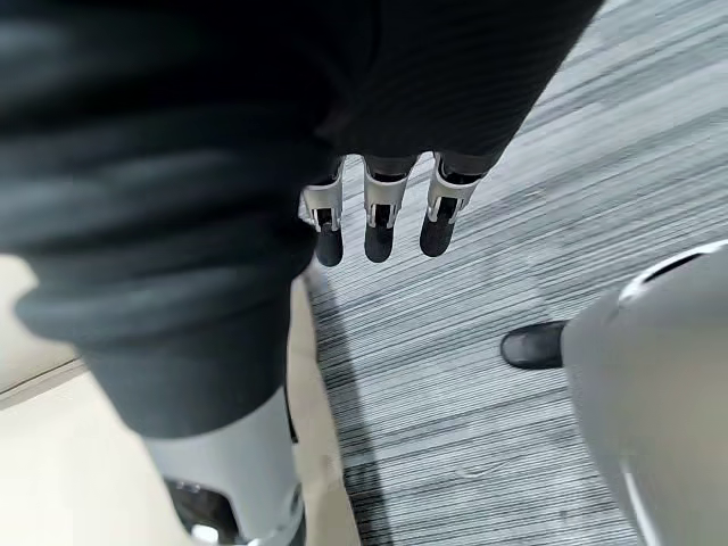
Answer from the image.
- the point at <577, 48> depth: 58 cm.
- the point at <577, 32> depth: 6 cm.
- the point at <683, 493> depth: 15 cm.
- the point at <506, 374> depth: 53 cm.
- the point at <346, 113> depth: 6 cm.
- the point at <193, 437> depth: 6 cm.
